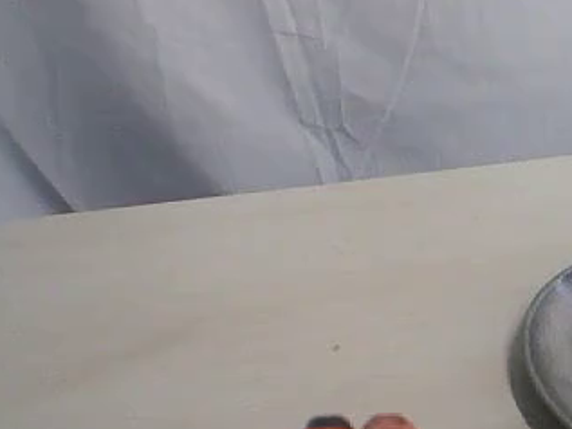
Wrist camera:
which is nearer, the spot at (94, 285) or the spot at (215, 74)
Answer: spot at (94, 285)
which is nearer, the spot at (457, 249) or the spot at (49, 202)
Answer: spot at (457, 249)
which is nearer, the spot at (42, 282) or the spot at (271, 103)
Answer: spot at (42, 282)
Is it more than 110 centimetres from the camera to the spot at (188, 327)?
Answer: No.
